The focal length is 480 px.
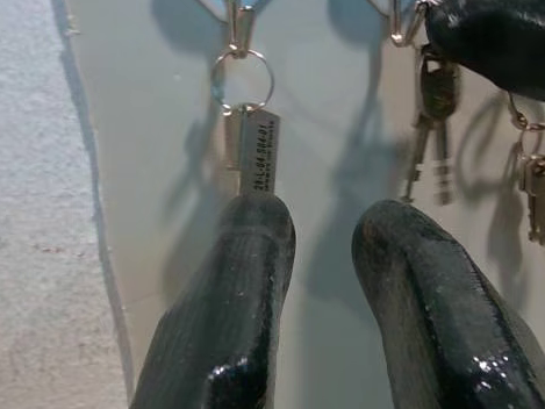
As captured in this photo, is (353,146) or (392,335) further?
(353,146)

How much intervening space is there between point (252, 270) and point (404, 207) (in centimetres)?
4.0

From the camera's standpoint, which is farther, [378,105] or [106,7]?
[378,105]

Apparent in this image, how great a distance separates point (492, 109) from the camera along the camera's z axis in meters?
0.193

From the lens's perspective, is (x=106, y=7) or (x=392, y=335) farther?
(x=106, y=7)

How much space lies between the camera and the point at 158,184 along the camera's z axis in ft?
0.540

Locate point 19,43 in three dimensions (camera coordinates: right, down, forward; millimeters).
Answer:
(-78, -50, 144)

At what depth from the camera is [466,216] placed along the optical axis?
0.203m

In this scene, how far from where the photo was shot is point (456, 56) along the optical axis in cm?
14.1

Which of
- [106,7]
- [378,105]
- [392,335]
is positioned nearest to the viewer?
[392,335]

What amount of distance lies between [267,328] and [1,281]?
13.4 centimetres

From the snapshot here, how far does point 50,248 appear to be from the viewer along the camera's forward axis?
16.3 centimetres

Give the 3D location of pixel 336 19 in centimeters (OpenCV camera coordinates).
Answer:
(2.3, -6.7, 16.6)

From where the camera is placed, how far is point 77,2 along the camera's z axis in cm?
14.4

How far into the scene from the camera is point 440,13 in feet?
0.451

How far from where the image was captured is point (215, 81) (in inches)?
6.28

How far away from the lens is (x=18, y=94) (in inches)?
5.83

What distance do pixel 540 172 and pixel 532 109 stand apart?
28 millimetres

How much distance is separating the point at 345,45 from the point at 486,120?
0.072 meters

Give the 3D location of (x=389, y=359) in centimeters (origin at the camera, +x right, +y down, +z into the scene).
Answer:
(2.1, 2.7, 8.3)

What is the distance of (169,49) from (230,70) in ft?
0.070

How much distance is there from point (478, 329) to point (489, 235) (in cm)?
16.5

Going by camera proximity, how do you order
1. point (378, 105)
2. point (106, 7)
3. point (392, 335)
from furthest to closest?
point (378, 105) > point (106, 7) > point (392, 335)
